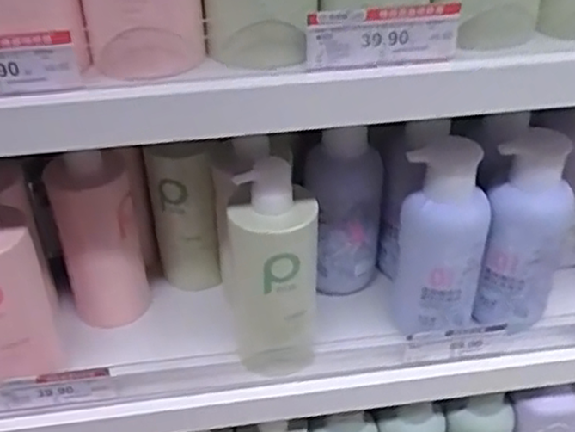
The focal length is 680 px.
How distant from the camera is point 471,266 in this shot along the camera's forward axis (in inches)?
24.58

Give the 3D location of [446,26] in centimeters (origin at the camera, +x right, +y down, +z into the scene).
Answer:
(10.7, -12.7, 46.3)

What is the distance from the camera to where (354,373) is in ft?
2.17

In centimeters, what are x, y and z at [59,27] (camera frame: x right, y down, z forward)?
(-13.8, -11.3, 41.1)

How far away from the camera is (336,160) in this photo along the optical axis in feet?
2.22

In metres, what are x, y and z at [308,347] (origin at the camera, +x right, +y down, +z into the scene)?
(0.020, 0.124, 0.650)

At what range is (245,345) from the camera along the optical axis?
0.64 meters

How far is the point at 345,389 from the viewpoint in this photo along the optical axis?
2.145 ft

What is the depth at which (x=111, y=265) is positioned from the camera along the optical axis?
68.0 centimetres

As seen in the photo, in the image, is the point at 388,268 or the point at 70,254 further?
the point at 388,268

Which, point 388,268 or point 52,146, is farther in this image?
point 388,268

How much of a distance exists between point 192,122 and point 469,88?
18.4 centimetres

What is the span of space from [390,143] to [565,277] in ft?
0.91

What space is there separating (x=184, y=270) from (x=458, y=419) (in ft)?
1.17

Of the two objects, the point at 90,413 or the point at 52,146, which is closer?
the point at 52,146

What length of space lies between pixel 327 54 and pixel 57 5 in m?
0.17

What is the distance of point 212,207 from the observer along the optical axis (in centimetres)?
68.6

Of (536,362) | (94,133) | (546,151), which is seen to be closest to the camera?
(94,133)

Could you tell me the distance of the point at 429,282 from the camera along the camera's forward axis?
25.06 inches

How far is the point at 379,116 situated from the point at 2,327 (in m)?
0.36

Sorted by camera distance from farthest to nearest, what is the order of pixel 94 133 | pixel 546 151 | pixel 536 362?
pixel 536 362
pixel 546 151
pixel 94 133

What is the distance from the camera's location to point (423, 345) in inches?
26.08

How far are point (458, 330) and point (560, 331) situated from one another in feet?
0.36
